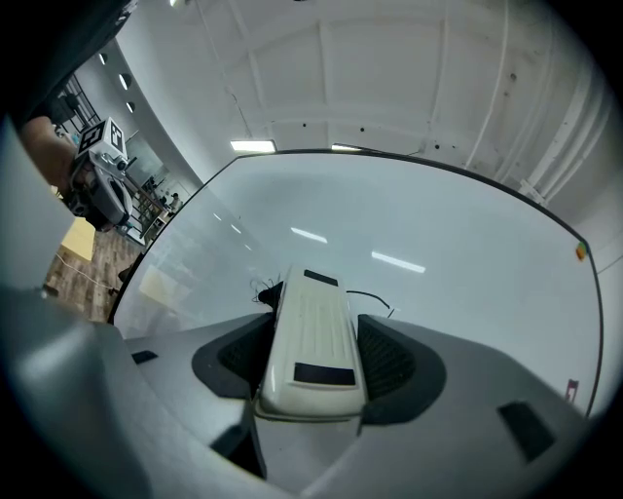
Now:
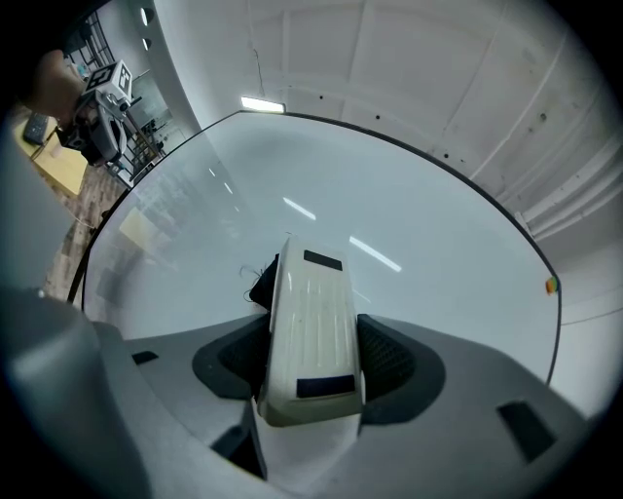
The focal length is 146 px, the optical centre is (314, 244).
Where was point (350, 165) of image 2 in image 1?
[385, 199]
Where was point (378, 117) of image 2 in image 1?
[362, 129]
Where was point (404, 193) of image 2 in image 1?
[446, 217]
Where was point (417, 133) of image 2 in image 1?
[403, 133]
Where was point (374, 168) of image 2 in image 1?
[408, 196]
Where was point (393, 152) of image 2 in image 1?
[416, 172]
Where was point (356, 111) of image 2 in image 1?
[341, 129]
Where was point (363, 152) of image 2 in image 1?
[389, 180]
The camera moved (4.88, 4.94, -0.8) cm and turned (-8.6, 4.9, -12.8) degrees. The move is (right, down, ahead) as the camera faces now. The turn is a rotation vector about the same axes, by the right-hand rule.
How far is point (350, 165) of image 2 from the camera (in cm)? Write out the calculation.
Same point in image 1: (385, 199)
Lens distortion: too large to triangulate
Depth ≈ 21.4 cm
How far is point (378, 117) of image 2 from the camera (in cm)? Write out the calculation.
Same point in image 1: (362, 129)
Lens distortion: too large to triangulate
Depth ≈ 168.2 cm
